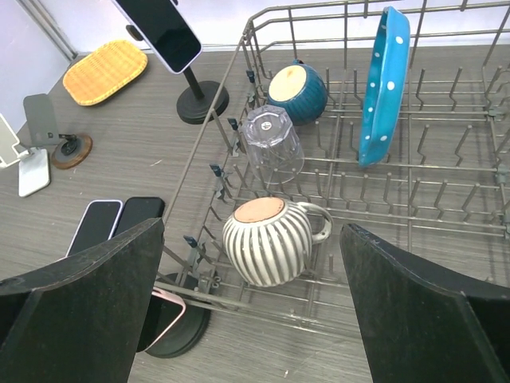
Input: If the striped mug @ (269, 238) started tipping sideways toward the black phone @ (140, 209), which side of the striped mug, right or left as the camera sees it, would need a brace?
A. right B. left
Output: B
Input: Suppose the striped mug is centered in the frame; which way should the camera turn to center the black phone instead, left or right?
A. right B. left
Output: B
Input: Which of the striped mug or the black phone could the wrist camera touch with a shorter straight move?
A. the striped mug B. the black phone
Output: A
